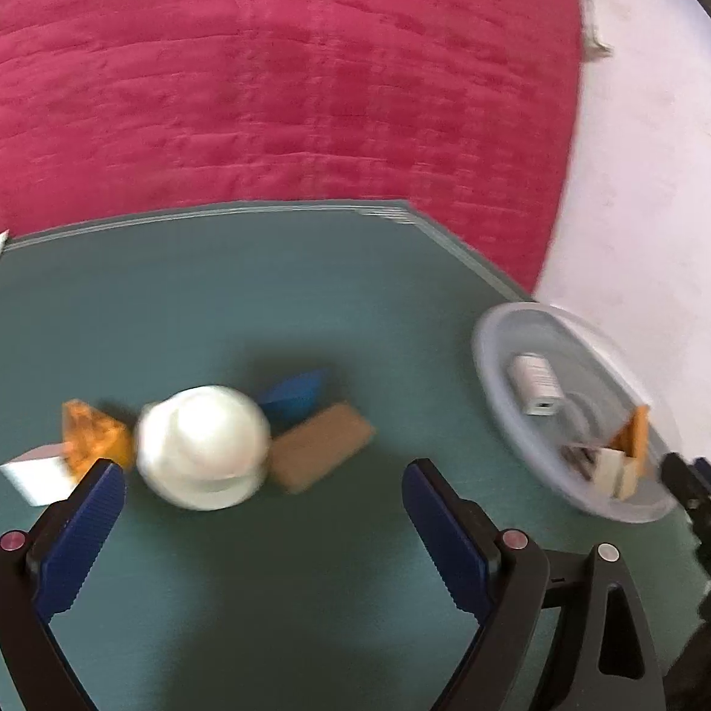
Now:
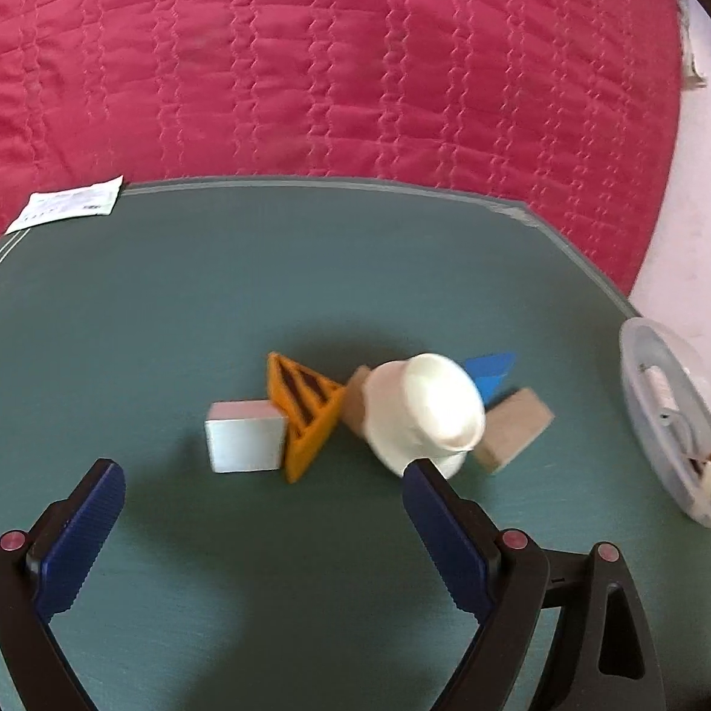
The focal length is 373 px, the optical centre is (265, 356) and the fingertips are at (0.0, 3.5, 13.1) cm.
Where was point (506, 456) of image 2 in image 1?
[303, 478]
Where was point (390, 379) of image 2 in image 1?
[162, 417]
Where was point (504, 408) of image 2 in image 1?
[305, 428]
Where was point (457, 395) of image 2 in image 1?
[230, 425]
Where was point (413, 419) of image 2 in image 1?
[182, 454]
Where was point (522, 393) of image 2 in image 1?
[332, 409]
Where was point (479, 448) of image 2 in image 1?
[273, 472]
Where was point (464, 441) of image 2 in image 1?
[236, 470]
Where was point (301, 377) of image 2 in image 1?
[83, 421]
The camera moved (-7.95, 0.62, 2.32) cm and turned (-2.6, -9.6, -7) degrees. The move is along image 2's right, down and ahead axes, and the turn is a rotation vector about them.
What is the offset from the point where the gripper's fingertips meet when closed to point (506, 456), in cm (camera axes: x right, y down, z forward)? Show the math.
Match in image 1: (303, 478)
Lens distortion: too large to triangulate
Depth ≈ 15.1 cm
Right of the camera ≈ 11.8 cm
Down from the camera ≈ 4.9 cm
From the fingertips = (right, down, depth) - fingertips = (11.8, 4.9, 15.1) - (0.0, 3.5, 13.1) = (11.8, 1.4, 2.0) cm
Between the fingers? no
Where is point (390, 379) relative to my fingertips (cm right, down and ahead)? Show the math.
Match in image 1: (162, 417)
Lens distortion: small
Without the rotation = (162, 417) rotated by (2.6, 9.6, 7) degrees = (222, 389)
Shift in x = 222 - 390 = -168 px
Pixels from centre = 222 - 265 = -43 px
Depth = (focal length * move right - pixels from centre * move ahead) / shift = (373 * (-7.95) - (-43) * 2.32) / (-168) = (-2965.35 - (-99.76)) / (-168) = -2865.59 / (-168) = 17.1 cm
Right of the camera ≈ 5.9 cm
Down from the camera ≈ 1.1 cm
From the fingertips = (right, down, depth) - fingertips = (5.9, 1.1, 17.1) - (0.0, 3.5, 13.1) = (5.9, -2.4, 4.0) cm
Between the fingers? no
